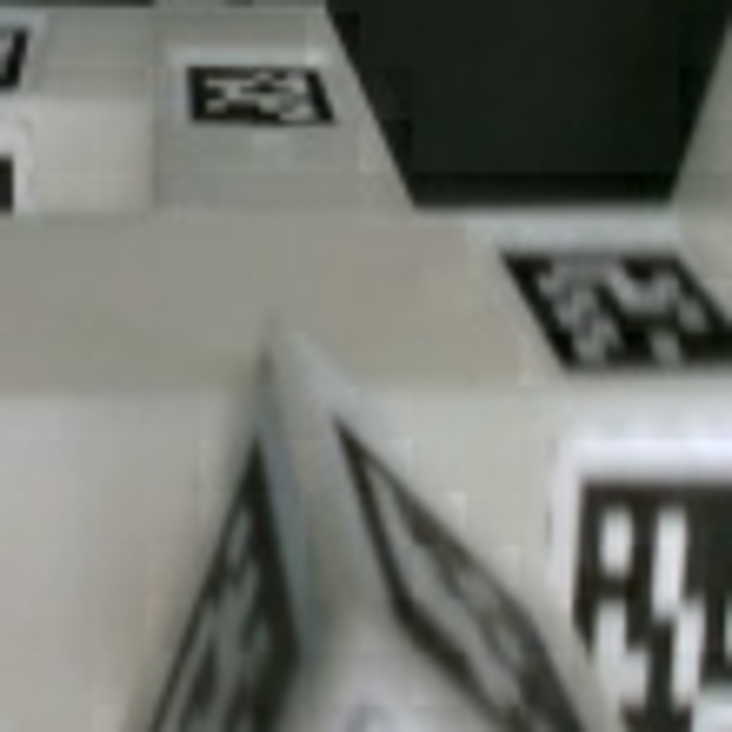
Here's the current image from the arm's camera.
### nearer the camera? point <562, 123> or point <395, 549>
point <395, 549>

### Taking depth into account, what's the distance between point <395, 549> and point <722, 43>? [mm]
147 millimeters

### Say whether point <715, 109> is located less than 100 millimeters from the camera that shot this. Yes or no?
no

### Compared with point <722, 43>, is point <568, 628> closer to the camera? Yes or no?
yes

